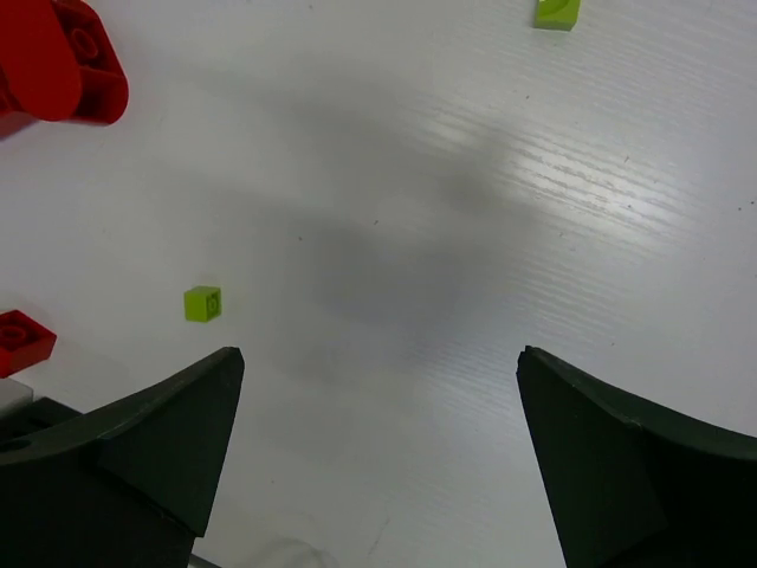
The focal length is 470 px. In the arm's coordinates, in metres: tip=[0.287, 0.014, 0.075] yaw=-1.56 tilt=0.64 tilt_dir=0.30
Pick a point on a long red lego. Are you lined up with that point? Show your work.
Long red lego: pixel (62, 73)
Where the gripper would land if lowered vertically: (417, 289)
Gap right in the image ≈ -0.160 m
Gap up in the image ≈ 0.102 m
Image right, in the arm's axes = (cos(yaw), sin(yaw)) = (cos(-1.56), sin(-1.56)) = (0.011, -1.000)
Image up, in the arm's axes = (-sin(yaw), cos(yaw)) = (1.000, 0.011)
Move = gap right * image right + gap up * image up = -0.160 * (0.011, -1.000) + 0.102 * (1.000, 0.011) = (0.100, 0.161) m
Target = tip + move = (0.287, 0.014) + (0.100, 0.161) = (0.387, 0.175) m
Distance to move = sqrt(0.100^2 + 0.161^2) = 0.190 m
Lined up (within 0.02 m)? 0.190 >= 0.02, so no
